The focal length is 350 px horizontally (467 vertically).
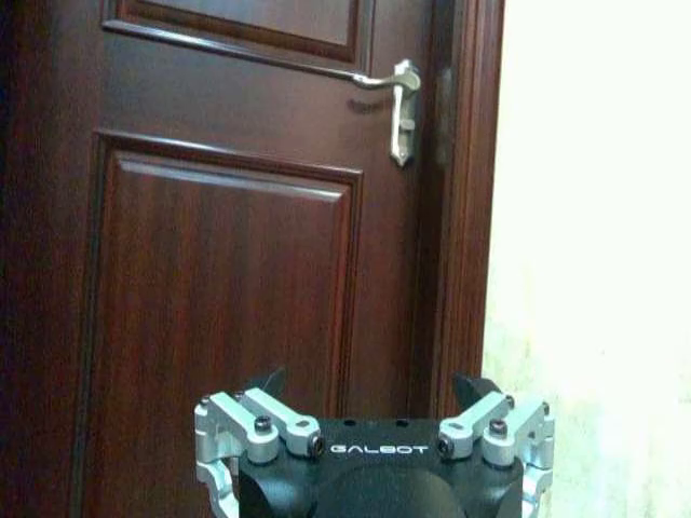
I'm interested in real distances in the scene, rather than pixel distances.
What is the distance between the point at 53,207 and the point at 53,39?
0.20 metres

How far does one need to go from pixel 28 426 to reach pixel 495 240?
30.75 inches

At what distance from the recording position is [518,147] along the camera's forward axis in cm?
57.9

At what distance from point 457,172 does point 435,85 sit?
149 mm

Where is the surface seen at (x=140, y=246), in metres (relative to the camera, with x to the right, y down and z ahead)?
(-0.353, -0.022, 0.576)

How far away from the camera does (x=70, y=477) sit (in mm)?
563

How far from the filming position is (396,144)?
0.64 m

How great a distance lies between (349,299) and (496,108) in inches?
13.36

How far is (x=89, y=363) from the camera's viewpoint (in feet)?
1.86

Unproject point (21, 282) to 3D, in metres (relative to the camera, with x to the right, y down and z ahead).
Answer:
(-0.524, 0.021, 0.545)

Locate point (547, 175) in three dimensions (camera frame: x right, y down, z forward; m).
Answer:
(0.327, -0.112, 0.586)

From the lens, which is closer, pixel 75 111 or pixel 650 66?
pixel 75 111

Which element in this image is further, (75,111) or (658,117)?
(658,117)

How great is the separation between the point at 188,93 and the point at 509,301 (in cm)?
59.5

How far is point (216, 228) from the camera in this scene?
1.959ft

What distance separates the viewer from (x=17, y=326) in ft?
1.79

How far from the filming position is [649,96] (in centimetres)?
61.9

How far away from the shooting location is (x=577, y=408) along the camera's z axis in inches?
23.18

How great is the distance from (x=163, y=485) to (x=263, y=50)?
58.5cm

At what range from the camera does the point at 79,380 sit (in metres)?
0.56
